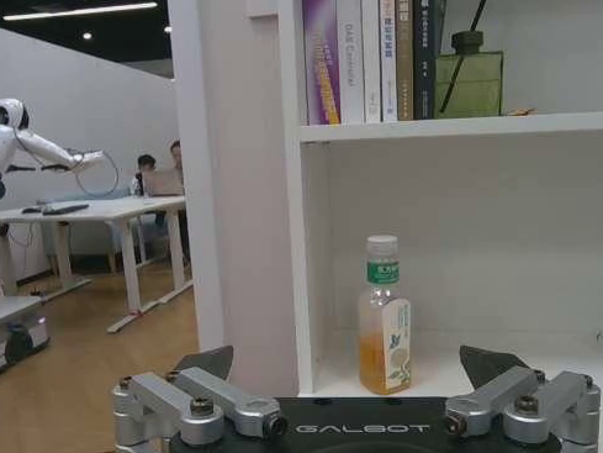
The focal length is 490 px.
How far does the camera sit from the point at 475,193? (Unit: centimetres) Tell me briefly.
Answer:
Around 78.2 centimetres.
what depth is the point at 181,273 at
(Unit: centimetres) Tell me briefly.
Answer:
Looks like 388.5 centimetres.
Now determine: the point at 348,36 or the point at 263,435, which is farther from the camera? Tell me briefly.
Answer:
That's the point at 348,36.
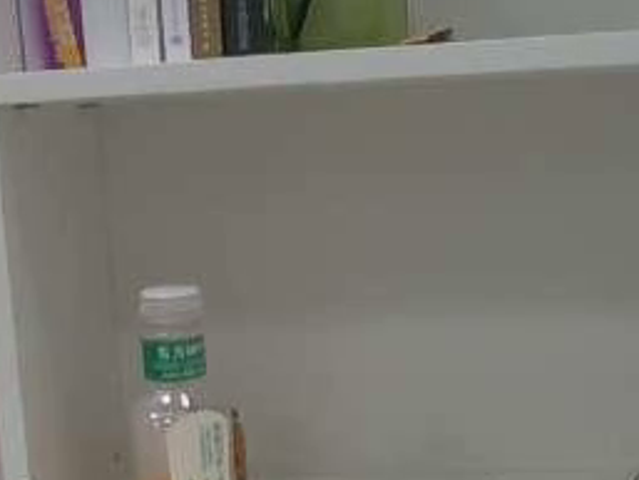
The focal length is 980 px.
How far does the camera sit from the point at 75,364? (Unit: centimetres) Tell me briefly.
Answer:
Around 72.2 centimetres.
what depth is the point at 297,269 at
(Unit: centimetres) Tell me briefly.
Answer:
Looks like 83.0 centimetres.
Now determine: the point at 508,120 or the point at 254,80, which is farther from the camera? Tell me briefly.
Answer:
That's the point at 508,120.
